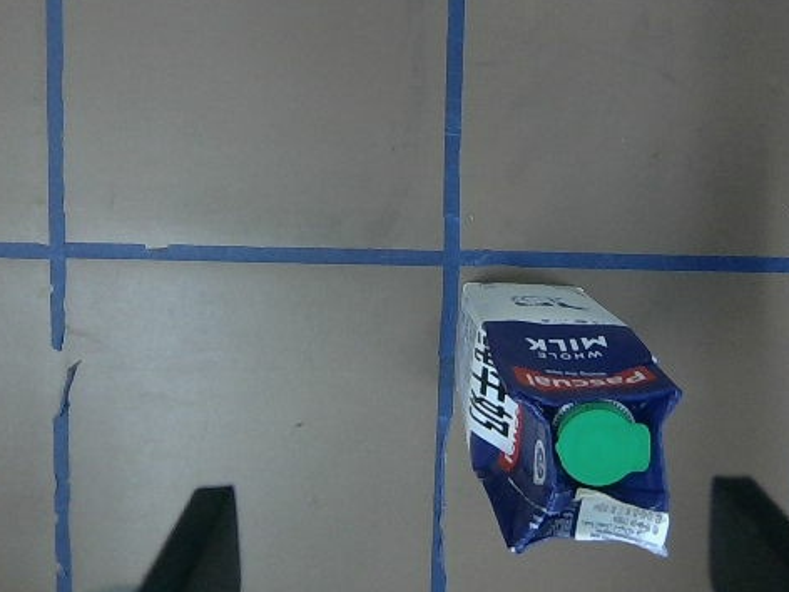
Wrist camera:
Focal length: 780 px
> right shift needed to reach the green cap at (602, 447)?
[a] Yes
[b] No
[a] Yes
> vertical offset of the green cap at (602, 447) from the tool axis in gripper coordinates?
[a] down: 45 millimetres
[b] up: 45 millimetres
[a] down: 45 millimetres
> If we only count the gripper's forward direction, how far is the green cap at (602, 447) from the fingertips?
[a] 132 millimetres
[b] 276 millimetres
[a] 132 millimetres
